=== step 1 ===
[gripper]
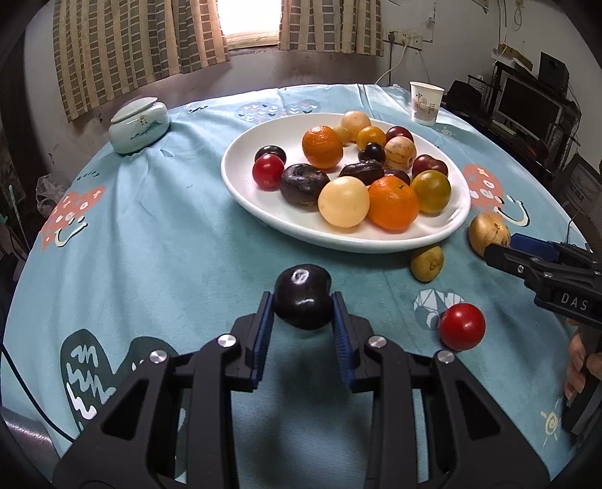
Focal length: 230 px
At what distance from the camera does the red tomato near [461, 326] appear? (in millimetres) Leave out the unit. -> 107
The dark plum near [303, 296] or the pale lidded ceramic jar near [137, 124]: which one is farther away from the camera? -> pale lidded ceramic jar
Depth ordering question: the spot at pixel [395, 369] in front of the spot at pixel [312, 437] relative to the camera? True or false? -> true
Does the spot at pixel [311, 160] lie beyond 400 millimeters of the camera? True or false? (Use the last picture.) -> false
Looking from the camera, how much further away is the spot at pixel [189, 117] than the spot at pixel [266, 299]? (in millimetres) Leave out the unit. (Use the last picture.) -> 289
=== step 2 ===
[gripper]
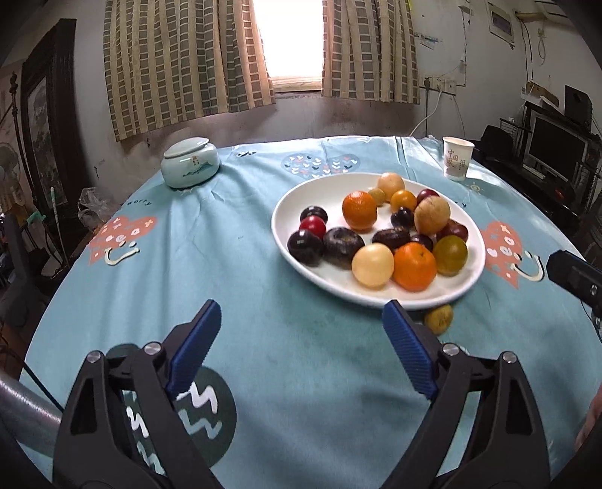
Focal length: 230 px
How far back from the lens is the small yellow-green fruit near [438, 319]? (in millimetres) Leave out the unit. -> 158
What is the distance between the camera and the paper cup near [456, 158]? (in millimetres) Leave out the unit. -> 371
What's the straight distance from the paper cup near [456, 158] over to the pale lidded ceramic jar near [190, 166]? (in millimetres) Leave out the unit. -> 540
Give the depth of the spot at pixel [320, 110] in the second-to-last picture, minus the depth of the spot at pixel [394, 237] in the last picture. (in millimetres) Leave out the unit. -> 184
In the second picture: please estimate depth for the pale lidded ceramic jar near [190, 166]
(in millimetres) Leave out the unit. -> 414
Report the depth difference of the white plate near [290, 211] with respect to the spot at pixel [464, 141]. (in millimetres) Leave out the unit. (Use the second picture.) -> -90
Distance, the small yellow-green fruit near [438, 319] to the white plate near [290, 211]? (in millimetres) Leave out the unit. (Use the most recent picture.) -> 208
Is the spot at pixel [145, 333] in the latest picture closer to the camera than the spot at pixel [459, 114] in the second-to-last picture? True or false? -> true
